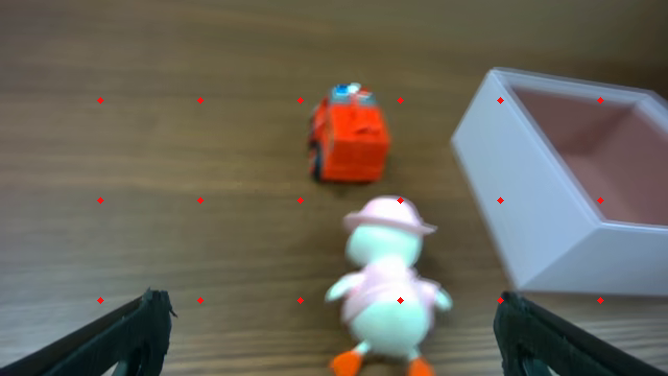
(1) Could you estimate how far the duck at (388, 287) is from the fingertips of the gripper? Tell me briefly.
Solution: Measured from the fingertips, the duck at (388, 287) is 11.5 cm away.
